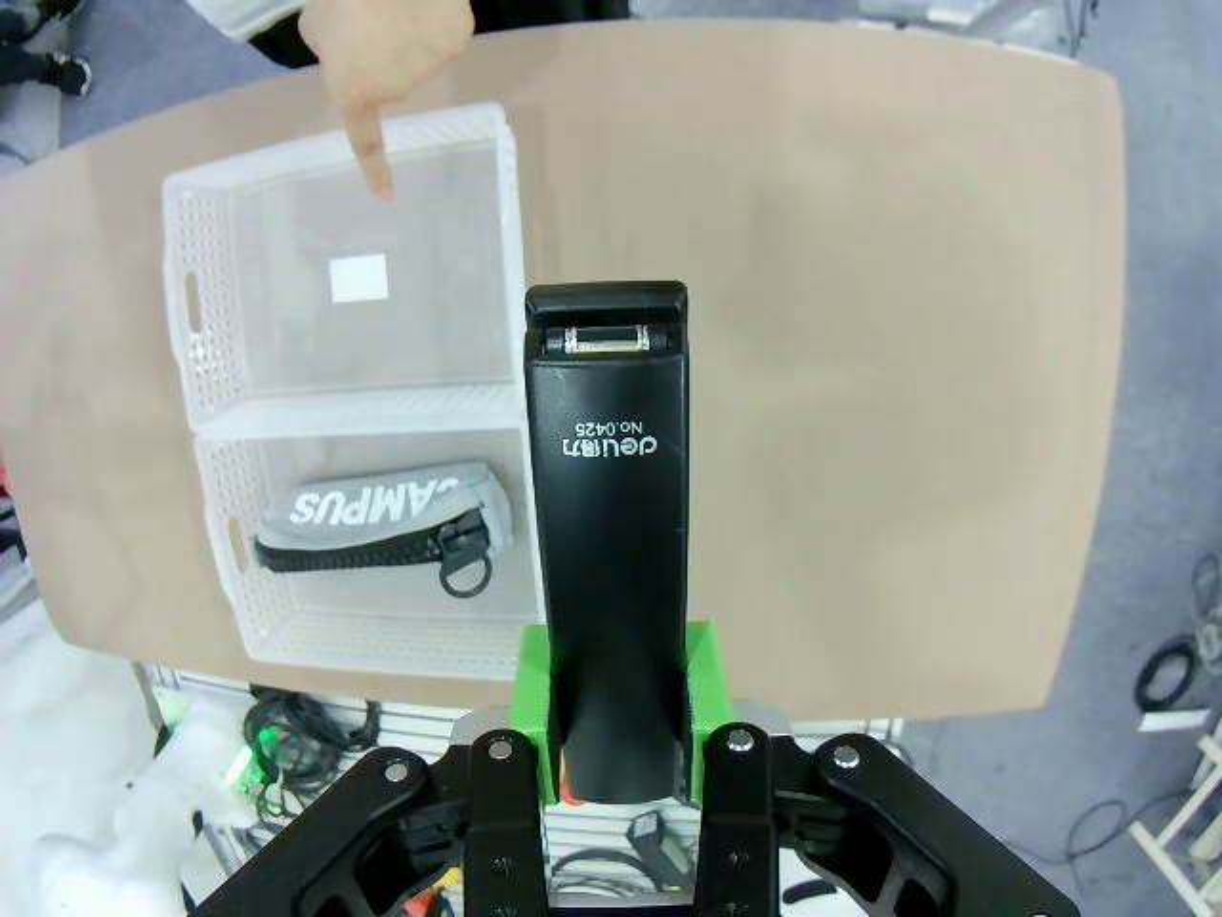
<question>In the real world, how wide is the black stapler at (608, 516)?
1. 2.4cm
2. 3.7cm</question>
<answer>1. 2.4cm</answer>
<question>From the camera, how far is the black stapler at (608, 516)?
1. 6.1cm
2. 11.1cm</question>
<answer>2. 11.1cm</answer>
